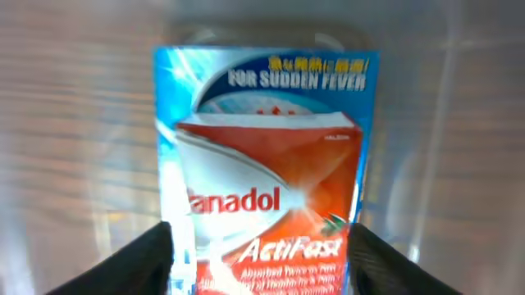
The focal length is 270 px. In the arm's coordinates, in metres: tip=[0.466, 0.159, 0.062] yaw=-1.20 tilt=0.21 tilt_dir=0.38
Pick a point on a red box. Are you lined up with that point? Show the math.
Red box: pixel (271, 188)
Going straight down, the gripper lands at: (259, 223)
Error right in the image ≈ 0.005 m
Error up in the image ≈ 0.014 m
Image right, in the arm's axes = (cos(yaw), sin(yaw)) = (cos(-1.20), sin(-1.20)) = (0.362, -0.932)
Image up, in the arm's axes = (-sin(yaw), cos(yaw)) = (0.932, 0.362)
Move = error right · image right + error up · image up = 0.005 · (0.362, -0.932) + 0.014 · (0.932, 0.362) = (0.015, 0.000) m
Target = tip + move = (0.466, 0.159) + (0.015, 0.000) = (0.481, 0.159) m
Length of the move = √(0.015² + 0.000²) = 0.015 m
Lined up (within 0.02 m)? 0.015 < 0.02, so yes
